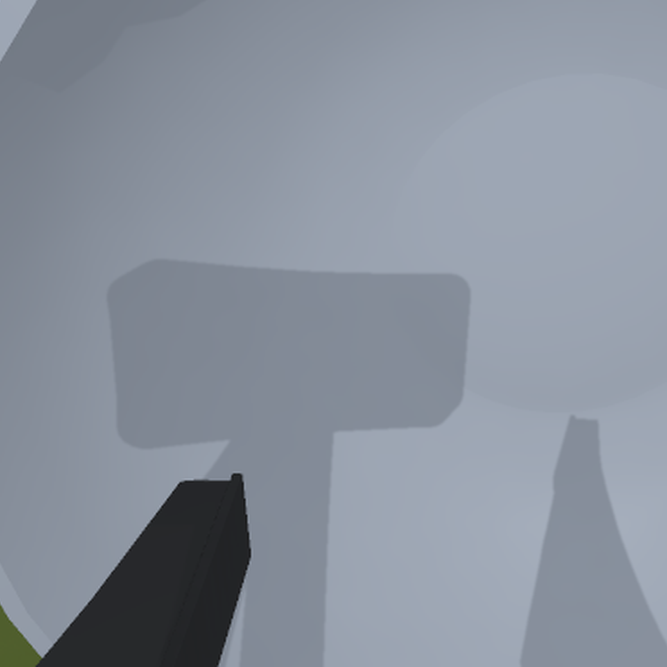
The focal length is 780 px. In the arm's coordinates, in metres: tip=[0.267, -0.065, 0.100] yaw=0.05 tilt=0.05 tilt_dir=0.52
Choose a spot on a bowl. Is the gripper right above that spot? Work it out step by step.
Bowl: pixel (490, 223)
Where the gripper would land: (473, 243)
Gap right in the image ~ 0.003 m
Gap up in the image ~ 0.005 m
Image right, in the arm's axes = (cos(yaw), sin(yaw)) = (cos(0.05), sin(0.05)) = (0.999, 0.050)
Image up, in the arm's axes = (-sin(yaw), cos(yaw)) = (-0.050, 0.999)
Move = gap right * image right + gap up * image up = 0.003 * (0.999, 0.050) + 0.005 * (-0.050, 0.999) = (0.003, 0.005) m
Target = tip + move = (0.267, -0.065) + (0.003, 0.005) = (0.270, -0.060) m
Length of the move = sqrt(0.003**2 + 0.005**2) = 0.006 m
Lined up (within 0.02 m)? 0.006 < 0.02, so yes
